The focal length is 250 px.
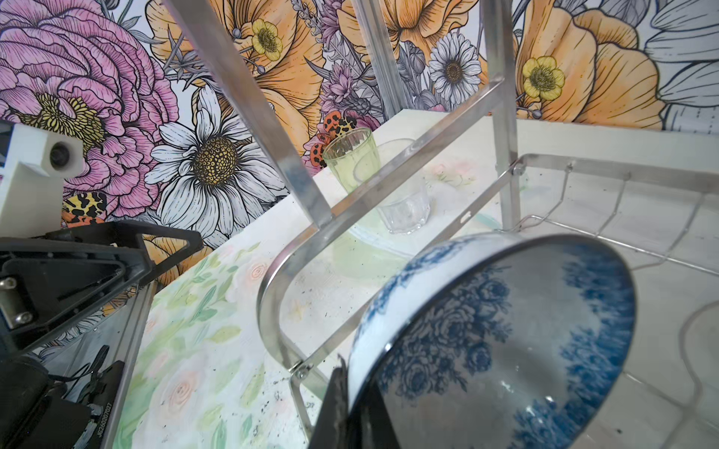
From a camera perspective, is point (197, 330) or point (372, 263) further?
point (197, 330)

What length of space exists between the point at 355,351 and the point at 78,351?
0.736 metres

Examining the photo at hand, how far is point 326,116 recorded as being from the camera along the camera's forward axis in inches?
24.28

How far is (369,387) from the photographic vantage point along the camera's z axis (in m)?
0.070

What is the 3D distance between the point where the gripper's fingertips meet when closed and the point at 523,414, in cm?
10.2

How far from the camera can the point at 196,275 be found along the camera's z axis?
0.517m

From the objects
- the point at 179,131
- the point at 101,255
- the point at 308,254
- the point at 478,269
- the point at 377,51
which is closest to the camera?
the point at 478,269

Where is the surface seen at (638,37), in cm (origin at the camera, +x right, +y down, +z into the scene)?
(30.1, -19.9, 26.7)

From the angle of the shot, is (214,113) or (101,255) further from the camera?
(214,113)

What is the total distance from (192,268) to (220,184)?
184 mm

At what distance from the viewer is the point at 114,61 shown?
428 millimetres

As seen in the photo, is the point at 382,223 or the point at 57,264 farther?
the point at 382,223

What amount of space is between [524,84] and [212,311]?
59.7 cm

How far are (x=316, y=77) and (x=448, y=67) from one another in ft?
0.924

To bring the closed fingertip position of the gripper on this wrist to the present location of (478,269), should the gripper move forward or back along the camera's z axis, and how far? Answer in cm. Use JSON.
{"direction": "back", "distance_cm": 3.0}

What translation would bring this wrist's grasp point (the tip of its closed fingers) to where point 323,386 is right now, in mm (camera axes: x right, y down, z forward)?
(-20, 52, 92)

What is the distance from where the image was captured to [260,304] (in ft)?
0.472

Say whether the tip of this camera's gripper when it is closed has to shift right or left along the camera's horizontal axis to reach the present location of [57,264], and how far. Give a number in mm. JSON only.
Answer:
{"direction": "left", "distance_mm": 192}

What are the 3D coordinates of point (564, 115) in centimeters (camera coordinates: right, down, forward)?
(30.9, -16.8, 36.7)

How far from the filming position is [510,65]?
0.168 metres

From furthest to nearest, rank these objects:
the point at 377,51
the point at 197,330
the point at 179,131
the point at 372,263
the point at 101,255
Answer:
the point at 377,51 → the point at 179,131 → the point at 197,330 → the point at 372,263 → the point at 101,255

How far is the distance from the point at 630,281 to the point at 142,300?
0.740 metres

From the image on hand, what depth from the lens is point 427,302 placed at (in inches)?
2.56

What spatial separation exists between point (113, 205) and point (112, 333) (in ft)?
0.794

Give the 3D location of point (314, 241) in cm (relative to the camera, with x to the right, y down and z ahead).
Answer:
(-2.2, 0.2, 14.4)

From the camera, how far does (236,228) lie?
2.062ft

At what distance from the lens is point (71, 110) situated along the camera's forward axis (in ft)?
1.404
